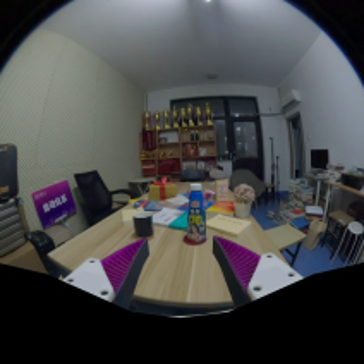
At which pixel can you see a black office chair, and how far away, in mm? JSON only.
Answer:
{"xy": [98, 194], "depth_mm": 1669}

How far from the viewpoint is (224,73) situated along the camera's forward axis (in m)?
2.68

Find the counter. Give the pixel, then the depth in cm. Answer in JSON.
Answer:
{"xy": [177, 265], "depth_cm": 40.2}

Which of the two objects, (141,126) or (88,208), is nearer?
(88,208)

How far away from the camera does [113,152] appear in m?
2.56

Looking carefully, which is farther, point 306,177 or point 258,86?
point 258,86

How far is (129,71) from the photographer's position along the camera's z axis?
7.730 feet

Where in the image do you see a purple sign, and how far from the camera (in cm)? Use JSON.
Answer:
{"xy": [57, 204], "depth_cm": 126.5}

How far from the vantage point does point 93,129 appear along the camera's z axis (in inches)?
76.88

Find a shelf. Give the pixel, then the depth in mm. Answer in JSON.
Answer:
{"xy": [181, 136], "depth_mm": 3440}

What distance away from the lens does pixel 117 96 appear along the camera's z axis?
7.983 feet

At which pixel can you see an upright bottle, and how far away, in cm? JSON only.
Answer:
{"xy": [196, 213], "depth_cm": 51.3}

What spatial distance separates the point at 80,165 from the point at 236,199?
2006 millimetres

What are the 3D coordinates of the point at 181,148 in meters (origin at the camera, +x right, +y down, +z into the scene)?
(-0.020, -0.778, 3.431)

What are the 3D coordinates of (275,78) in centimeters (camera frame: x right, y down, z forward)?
(234.4, -258.7, 243.7)

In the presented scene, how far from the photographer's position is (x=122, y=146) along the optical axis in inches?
111.64

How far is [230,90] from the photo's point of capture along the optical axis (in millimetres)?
3301

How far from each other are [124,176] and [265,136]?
140.63 inches

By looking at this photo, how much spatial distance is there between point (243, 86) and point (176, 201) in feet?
12.79

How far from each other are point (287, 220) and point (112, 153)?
3.06m

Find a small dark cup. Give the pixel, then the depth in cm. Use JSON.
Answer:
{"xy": [141, 224], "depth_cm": 54.7}

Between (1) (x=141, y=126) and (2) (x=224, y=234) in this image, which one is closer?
(2) (x=224, y=234)

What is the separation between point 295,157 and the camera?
10.174 feet
